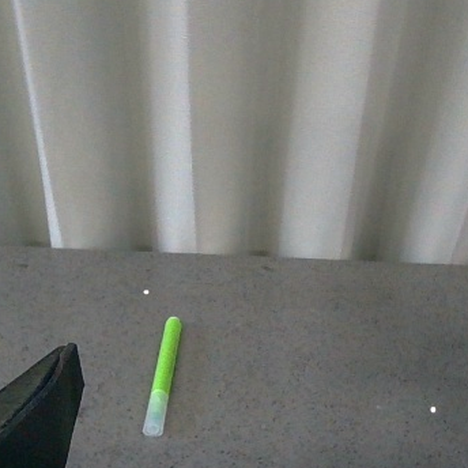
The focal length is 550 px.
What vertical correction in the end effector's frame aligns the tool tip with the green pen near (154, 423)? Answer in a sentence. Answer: The TCP, moving up or down in the tool frame to center on the green pen near (154, 423), needs to go 26 cm down.
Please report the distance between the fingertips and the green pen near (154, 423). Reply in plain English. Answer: Straight-line range from the fingertips to the green pen near (154, 423): 36 cm.
